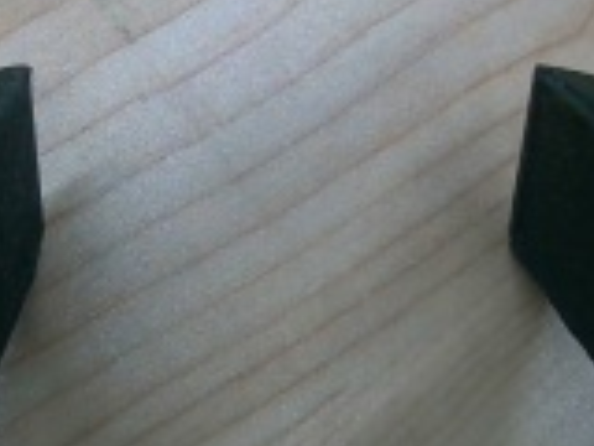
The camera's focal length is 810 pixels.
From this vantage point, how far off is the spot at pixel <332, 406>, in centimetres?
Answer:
That's 9.9 centimetres.
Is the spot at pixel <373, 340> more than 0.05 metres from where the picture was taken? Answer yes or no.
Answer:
yes
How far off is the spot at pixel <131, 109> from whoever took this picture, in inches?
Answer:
Depth: 4.4 inches.
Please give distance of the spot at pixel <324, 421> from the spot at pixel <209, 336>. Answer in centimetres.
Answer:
Best guess: 1.7 centimetres.
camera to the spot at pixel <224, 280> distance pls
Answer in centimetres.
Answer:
It's roughly 10.3 centimetres from the lens.
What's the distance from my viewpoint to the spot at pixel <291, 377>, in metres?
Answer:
About 0.100 metres.
